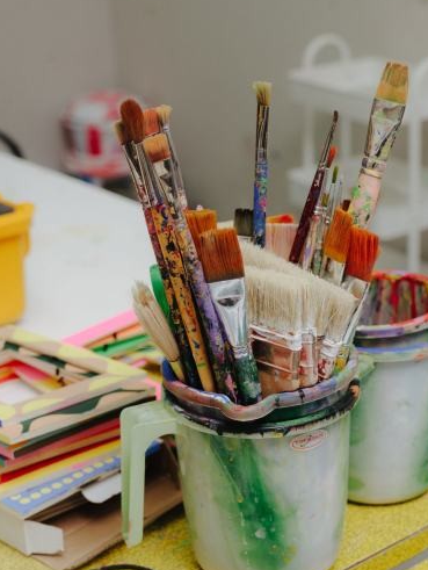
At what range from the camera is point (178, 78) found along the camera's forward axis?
3463 millimetres

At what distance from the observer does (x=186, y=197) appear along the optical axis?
757 mm

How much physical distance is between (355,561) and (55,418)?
11.4 inches

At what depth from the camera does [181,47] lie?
340 cm

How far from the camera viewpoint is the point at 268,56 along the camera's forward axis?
3.04 metres

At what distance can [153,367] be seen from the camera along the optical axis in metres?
1.13

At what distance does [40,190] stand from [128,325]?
757mm

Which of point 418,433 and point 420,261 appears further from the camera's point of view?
point 420,261

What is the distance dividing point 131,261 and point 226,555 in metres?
0.75

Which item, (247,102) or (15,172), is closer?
(15,172)

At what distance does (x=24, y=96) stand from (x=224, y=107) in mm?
809

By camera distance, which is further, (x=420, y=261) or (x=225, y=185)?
(x=225, y=185)

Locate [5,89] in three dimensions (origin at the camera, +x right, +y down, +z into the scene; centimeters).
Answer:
(-75, -70, 359)

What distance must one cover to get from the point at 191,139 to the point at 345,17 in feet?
2.94

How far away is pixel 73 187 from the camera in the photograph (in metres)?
1.85

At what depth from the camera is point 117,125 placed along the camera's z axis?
71 cm

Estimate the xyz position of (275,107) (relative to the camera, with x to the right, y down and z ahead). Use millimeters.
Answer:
(185, -534, 2994)

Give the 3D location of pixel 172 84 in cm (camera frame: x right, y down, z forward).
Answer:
(-15, -71, 351)

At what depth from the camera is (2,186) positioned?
1885mm

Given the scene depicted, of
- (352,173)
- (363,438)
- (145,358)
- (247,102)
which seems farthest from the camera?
(247,102)

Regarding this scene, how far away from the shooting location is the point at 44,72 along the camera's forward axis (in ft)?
12.0

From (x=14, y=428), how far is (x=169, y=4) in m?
2.75

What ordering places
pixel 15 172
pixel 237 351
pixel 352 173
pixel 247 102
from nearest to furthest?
pixel 237 351 < pixel 15 172 < pixel 352 173 < pixel 247 102
